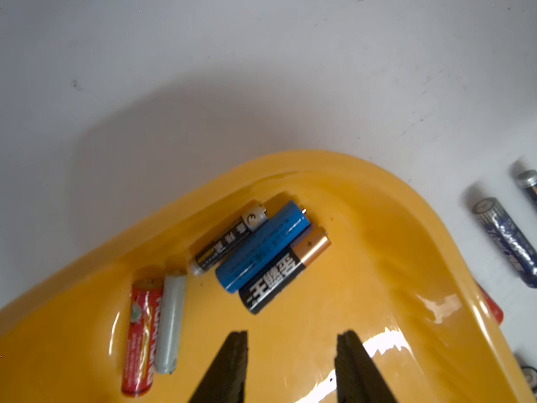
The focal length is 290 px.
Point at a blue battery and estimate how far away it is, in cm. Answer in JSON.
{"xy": [282, 229], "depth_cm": 13.4}
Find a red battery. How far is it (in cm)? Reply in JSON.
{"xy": [147, 290], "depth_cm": 13.3}
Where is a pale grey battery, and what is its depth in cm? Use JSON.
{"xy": [173, 303], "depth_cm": 13.6}
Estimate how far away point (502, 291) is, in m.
0.157
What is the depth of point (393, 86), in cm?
15.2
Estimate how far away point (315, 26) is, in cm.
14.9
